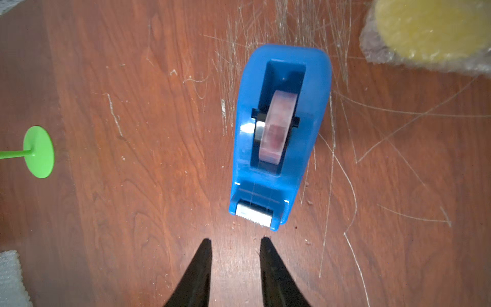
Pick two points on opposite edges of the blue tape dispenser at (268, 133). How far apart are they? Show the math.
Real size ≈ 5.1 cm
Opposite edges: (235, 125), (313, 144)
Size in pixels = √((313 − 235)² + (144 − 125)²) = 80 px
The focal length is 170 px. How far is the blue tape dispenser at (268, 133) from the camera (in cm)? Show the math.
Depth = focal length × real size / size in pixels = 170 × 5.1 / 80 = 10.8 cm
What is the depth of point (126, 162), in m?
0.21
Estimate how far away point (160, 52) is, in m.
0.18
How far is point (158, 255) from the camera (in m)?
0.21
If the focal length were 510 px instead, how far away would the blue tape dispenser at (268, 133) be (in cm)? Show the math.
Depth = focal length × real size / size in pixels = 510 × 5.1 / 80 = 32.5 cm
